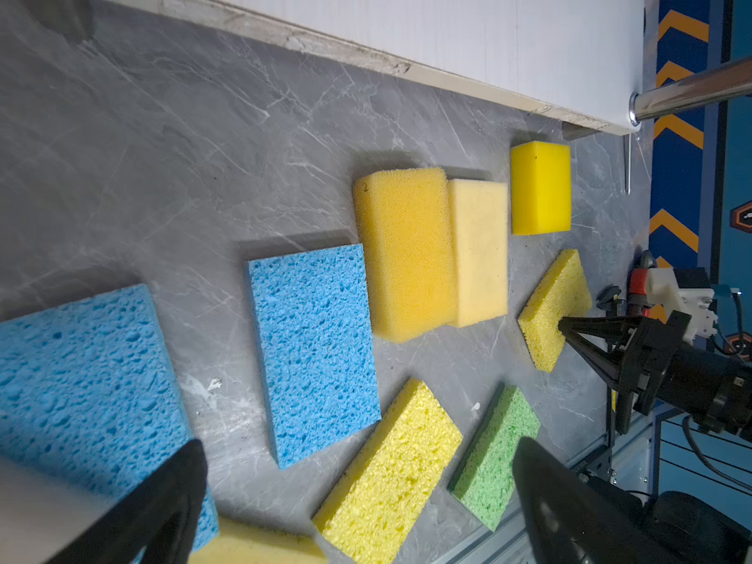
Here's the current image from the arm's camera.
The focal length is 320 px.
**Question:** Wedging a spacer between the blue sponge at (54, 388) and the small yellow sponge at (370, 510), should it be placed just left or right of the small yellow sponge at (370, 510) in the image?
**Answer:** left

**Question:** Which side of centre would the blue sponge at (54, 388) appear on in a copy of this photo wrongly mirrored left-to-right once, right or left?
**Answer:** right

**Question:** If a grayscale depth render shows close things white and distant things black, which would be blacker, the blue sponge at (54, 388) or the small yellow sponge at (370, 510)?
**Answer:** the small yellow sponge

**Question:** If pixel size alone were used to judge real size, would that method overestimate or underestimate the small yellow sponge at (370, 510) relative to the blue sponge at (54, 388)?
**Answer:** underestimate

